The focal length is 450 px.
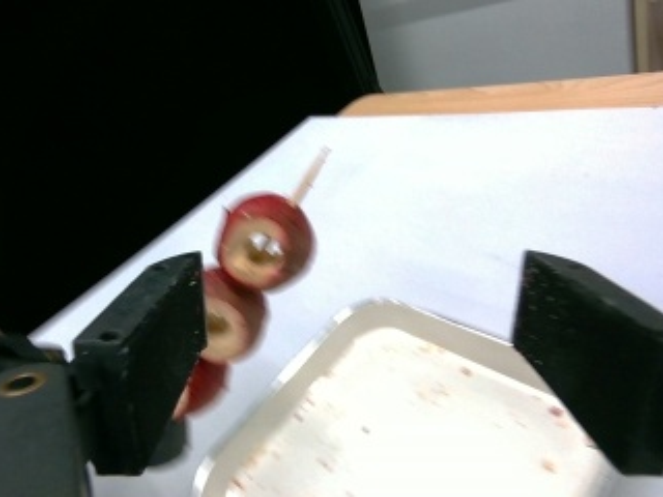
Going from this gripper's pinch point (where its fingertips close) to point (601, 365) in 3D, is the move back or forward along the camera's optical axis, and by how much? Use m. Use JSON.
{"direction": "back", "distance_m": 0.036}

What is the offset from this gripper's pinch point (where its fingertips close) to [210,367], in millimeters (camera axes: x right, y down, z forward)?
(-47, 32, 39)

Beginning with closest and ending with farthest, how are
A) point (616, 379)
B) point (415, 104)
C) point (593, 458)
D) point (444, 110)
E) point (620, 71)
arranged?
point (616, 379) < point (593, 458) < point (444, 110) < point (415, 104) < point (620, 71)

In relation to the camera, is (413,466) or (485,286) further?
(485,286)

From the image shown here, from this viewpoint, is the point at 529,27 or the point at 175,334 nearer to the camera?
the point at 175,334

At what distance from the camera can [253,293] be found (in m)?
0.149

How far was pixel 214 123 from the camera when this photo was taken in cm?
147.7

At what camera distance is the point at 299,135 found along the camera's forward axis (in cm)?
61.1

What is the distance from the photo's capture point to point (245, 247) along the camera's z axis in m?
0.139

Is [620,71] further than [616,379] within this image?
Yes

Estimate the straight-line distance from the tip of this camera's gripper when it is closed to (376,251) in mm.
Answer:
227

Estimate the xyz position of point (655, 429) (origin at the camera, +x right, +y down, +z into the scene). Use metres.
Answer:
(0.050, 0.028, 0.070)

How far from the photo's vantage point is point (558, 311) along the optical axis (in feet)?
0.283

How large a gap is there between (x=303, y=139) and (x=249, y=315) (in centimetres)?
47.2

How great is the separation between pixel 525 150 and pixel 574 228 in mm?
109

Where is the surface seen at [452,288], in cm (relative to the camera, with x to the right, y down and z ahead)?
(7.4, 2.5, 27.6)

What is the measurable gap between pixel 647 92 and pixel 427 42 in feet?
4.959

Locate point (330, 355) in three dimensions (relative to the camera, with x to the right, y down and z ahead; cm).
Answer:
(-0.1, 6.3, 26.4)

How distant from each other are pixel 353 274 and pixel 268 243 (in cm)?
19.5

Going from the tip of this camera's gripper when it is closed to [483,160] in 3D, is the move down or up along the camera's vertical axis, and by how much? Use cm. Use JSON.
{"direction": "up", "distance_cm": 8.1}

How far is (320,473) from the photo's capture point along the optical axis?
21.4 centimetres

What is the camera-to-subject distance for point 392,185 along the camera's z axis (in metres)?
0.403

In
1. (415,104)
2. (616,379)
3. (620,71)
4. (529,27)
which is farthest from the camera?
(529,27)

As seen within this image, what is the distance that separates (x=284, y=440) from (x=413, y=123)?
36.3 centimetres

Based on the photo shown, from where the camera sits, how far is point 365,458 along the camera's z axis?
21.1cm

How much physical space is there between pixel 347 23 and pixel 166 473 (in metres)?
1.622

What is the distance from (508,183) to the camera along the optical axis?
334 mm
